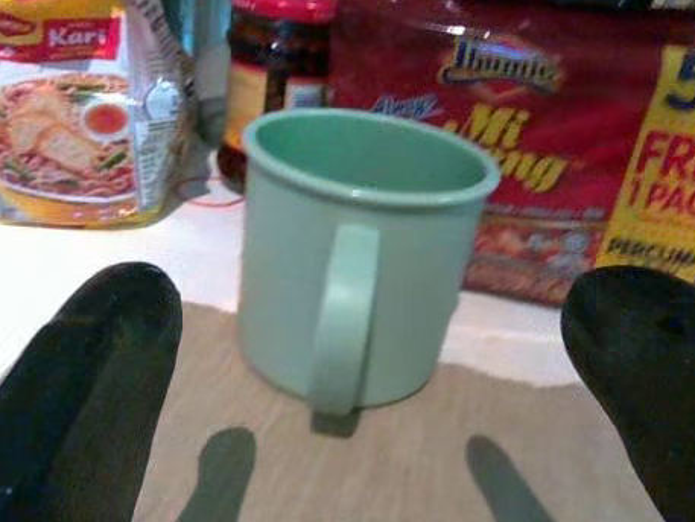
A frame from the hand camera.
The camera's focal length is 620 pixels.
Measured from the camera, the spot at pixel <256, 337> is 8.2 inches away.
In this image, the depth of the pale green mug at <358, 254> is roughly 6.6 inches.
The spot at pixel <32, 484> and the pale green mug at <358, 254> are 4.7 inches apart.
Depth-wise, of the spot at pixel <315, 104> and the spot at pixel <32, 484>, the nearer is the spot at pixel <32, 484>.
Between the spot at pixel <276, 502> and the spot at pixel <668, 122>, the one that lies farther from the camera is the spot at pixel <668, 122>.
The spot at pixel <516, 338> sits 10.2 inches from the camera.
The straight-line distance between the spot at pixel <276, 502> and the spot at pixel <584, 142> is 7.1 inches.
